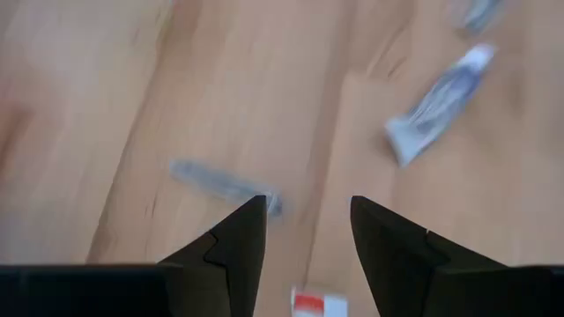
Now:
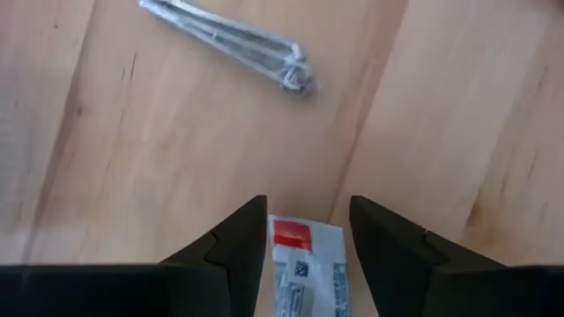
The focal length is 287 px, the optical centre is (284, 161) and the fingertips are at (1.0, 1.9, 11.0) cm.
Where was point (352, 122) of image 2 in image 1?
[309, 226]
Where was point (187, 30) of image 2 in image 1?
[199, 183]
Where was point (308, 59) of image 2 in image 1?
[278, 192]
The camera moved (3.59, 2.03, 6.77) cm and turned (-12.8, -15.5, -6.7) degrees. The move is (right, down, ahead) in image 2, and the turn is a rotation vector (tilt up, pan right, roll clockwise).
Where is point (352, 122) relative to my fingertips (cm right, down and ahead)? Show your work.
In image 1: (309, 226)
Lens distortion: small
Without the rotation = (309, 226) rotated by (12.8, 15.5, 6.7) degrees = (385, 170)
Shift in y = 170 - 122 = 48 px
Pixels from centre = 170 - 161 = 9 px
Depth = (focal length * move down - pixels from centre * move ahead) / shift = (287 * 2.03 - 9 * 6.77) / 48 = (582.61 - 60.93) / 48 = 521.68 / 48 = 10.9 cm
Right of the camera = (x - centre x) * depth / focal length = (352 - 284) * 10.9 / 287 = 2.6 cm
Down from the camera = (y - centre y) * depth / focal length = (122 - 161) * 10.9 / 287 = -1.5 cm
From the fingertips = (right, down, depth) - fingertips = (2.6, -1.5, 10.9) - (1.0, 1.9, 11.0) = (1.6, -3.4, -0.1) cm
Is that point where the fingertips would close? no
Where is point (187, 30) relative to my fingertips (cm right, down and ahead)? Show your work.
In image 1: (199, 183)
Lens distortion: small
Without the rotation = (199, 183) rotated by (12.8, 15.5, 6.7) degrees = (280, 113)
Shift in x = 280 - 187 = 93 px
Pixels from centre = 280 - 284 = -4 px
Depth = (focal length * move right - pixels from centre * move ahead) / shift = (287 * 3.59 - (-4) * 6.77) / 93 = (1030.33 - (-27.08)) / 93 = 1057.41 / 93 = 11.4 cm
Right of the camera = (x - centre x) * depth / focal length = (187 - 284) * 11.4 / 287 = -3.9 cm
Down from the camera = (y - centre y) * depth / focal length = (30 - 161) * 11.4 / 287 = -5.2 cm
From the fingertips = (right, down, depth) - fingertips = (-3.9, -5.2, 11.4) - (1.0, 1.9, 11.0) = (-4.9, -7.1, 0.4) cm
Is that point where the fingertips would close? no
